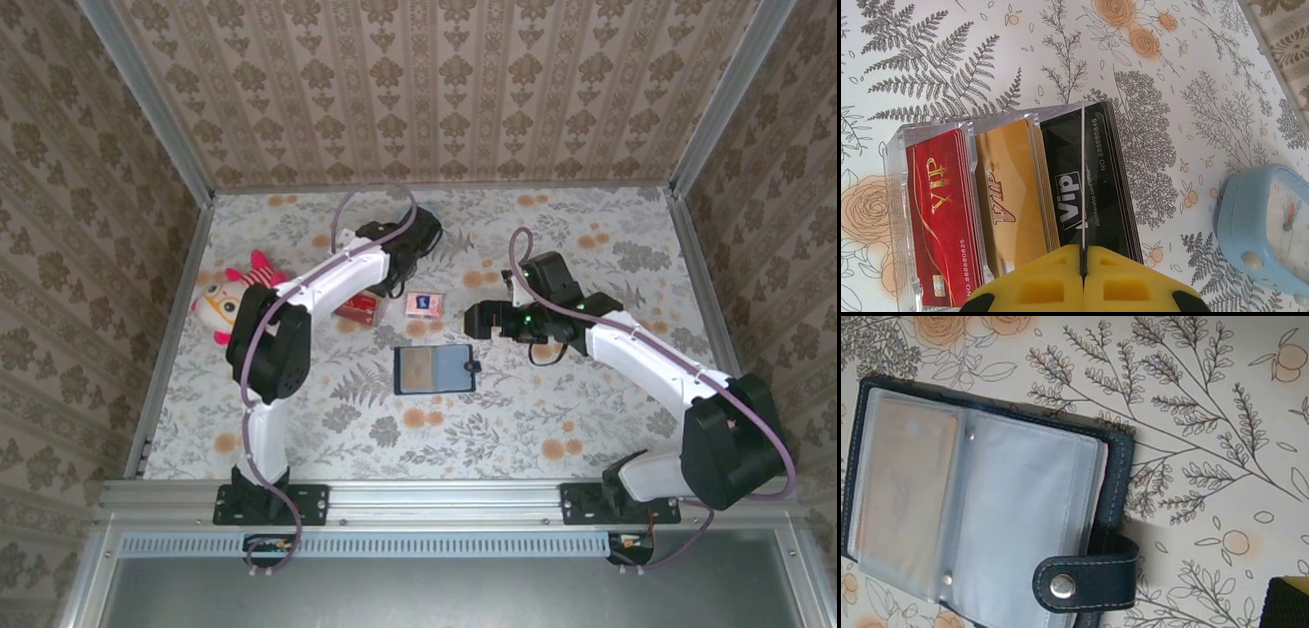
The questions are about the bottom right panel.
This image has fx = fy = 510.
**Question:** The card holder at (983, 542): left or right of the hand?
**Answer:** Left.

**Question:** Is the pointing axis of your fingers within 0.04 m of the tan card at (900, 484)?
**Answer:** Nope.

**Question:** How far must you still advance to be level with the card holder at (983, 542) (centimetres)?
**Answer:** About 11.3 cm.

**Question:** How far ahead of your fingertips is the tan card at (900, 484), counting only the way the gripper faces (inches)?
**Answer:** About 5.8 in.

